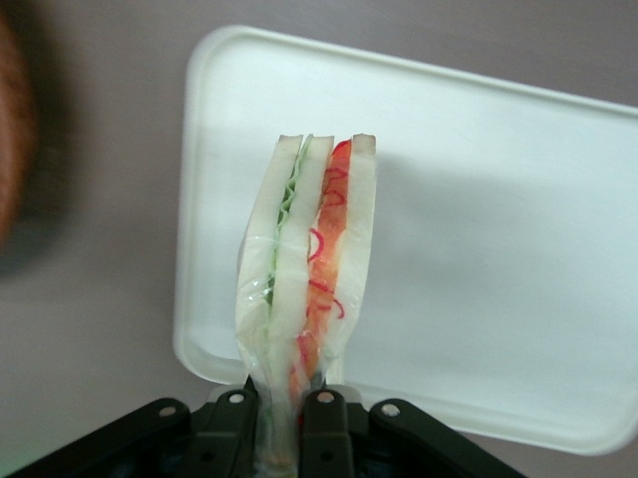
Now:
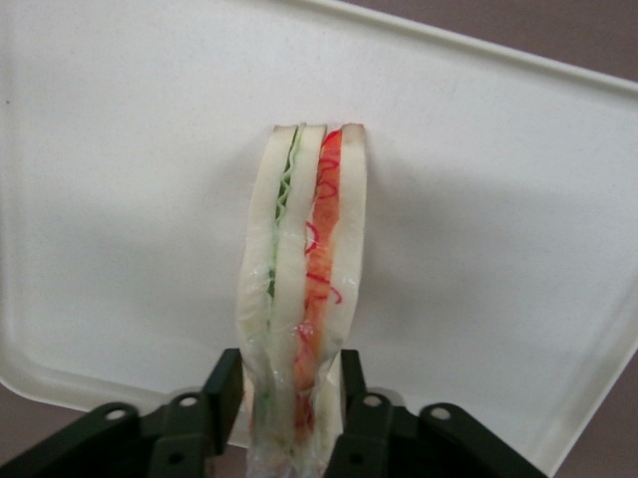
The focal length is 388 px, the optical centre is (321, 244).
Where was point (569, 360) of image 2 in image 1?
out of view
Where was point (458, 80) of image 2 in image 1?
[564, 124]
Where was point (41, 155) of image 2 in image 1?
[235, 192]
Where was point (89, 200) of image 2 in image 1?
hidden
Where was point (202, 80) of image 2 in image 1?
[366, 132]
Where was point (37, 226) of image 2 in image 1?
[224, 245]
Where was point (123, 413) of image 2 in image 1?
on the gripper
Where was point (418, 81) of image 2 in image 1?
[533, 126]
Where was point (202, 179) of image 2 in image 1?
hidden
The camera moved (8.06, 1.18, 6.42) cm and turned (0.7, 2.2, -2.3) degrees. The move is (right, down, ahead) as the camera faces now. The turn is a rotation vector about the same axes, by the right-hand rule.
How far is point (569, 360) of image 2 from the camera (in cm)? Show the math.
In image 1: out of view, so can't triangulate
Estimated depth ≈ 23.5 cm
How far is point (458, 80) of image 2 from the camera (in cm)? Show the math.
In image 1: (564, 124)
Lens distortion: small
With the camera's turn undone = (564, 124) rotated by (-0.7, -2.2, 2.3) degrees = (547, 141)
Shift in x = 547 - 458 = 89 px
Pixels from centre = 547 - 321 = 226 px
Depth = (focal length * move right - pixels from centre * move ahead) / shift = (388 * 8.06 - 226 * 6.42) / 89 = (3127.28 - 1450.92) / 89 = 1676.36 / 89 = 18.8 cm
